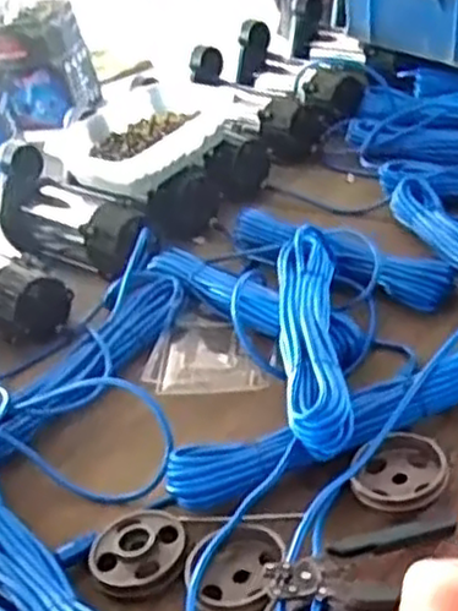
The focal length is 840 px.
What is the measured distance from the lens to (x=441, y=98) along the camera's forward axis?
145.8 centimetres

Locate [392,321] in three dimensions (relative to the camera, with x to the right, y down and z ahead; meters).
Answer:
(0.206, 0.020, 1.047)

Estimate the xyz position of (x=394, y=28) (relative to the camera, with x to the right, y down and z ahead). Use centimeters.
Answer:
(29.7, -48.6, 153.2)

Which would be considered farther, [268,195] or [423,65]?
[423,65]

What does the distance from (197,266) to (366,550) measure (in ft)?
1.723

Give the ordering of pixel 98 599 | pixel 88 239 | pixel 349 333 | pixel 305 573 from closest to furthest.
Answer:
pixel 305 573 → pixel 98 599 → pixel 349 333 → pixel 88 239

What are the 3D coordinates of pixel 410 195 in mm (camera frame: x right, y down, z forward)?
(252, -151, 1163)

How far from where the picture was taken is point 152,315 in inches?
42.48

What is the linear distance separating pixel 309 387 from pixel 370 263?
31.4 centimetres

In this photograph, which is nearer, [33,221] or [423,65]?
[33,221]

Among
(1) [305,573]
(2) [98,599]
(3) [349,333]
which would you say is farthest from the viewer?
(3) [349,333]

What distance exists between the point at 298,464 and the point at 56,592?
0.256 meters

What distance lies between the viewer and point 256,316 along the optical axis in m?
1.025

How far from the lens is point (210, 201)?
4.180 feet

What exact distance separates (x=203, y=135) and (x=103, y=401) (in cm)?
51.7

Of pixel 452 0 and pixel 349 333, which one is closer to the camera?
pixel 349 333

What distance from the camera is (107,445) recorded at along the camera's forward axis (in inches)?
35.55

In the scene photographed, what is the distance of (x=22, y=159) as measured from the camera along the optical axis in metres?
1.304

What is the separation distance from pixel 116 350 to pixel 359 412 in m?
0.346

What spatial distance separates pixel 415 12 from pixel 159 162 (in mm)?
563

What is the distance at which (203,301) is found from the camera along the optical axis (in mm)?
1089

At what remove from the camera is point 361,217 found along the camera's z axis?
1.253m

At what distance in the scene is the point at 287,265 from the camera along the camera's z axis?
1011mm
